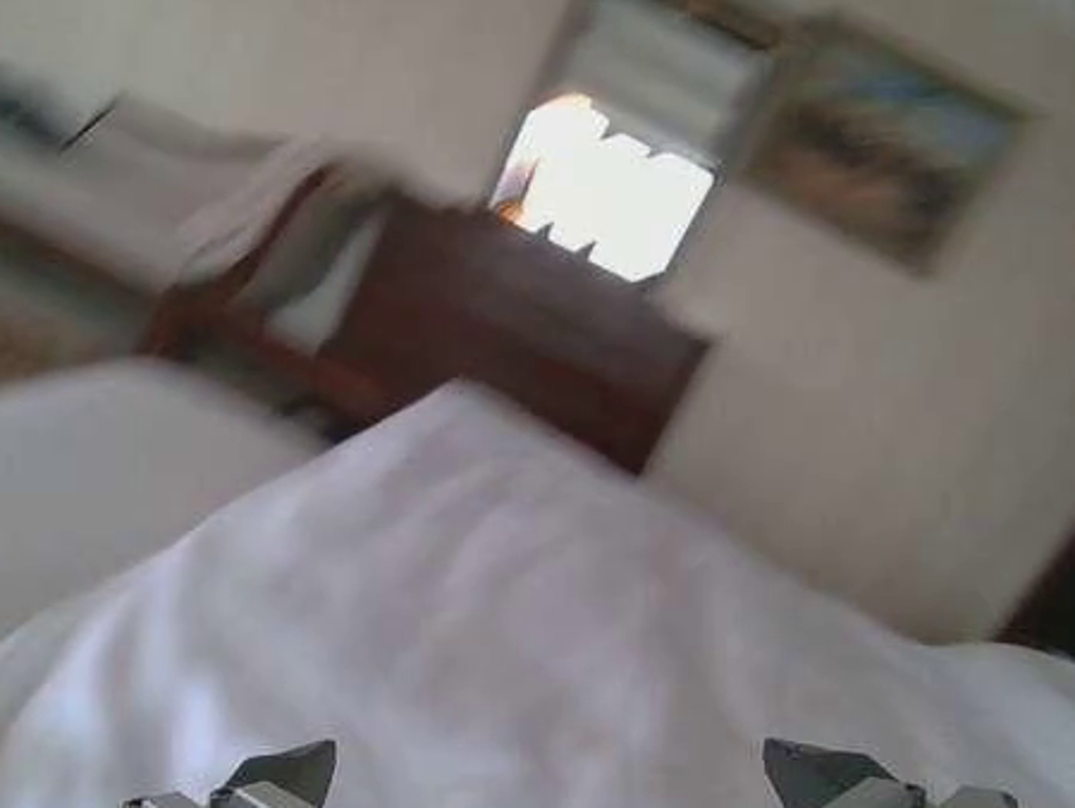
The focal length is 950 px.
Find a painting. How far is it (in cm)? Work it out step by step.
Pixel: (875, 142)
Edge pixels: (777, 87), (977, 195)
Size in the image = sqrt((977 - 777)^2 + (195 - 87)^2) = 227 px
Actual size ≈ 79.9 cm
Depth = focal length * actual size / size in the image = 950 * 79.9 / 227 = 334.4 cm
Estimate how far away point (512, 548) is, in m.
1.067
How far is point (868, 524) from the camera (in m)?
3.640
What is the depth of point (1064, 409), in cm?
345.6
